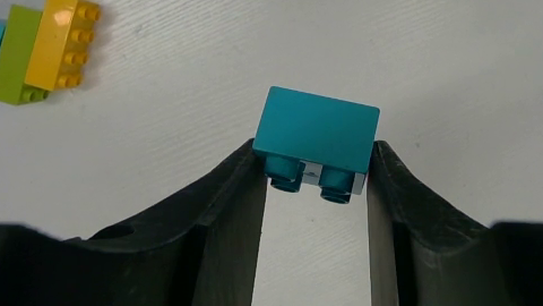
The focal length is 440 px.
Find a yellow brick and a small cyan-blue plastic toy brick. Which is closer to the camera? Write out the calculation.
Yellow brick: at (66, 33), depth ≈ 28.6 cm
Small cyan-blue plastic toy brick: at (304, 127), depth ≈ 12.0 cm
Depths: 12.0 < 28.6
Answer: small cyan-blue plastic toy brick
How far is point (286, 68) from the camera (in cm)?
33.3
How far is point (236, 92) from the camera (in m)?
0.331
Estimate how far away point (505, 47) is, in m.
0.347
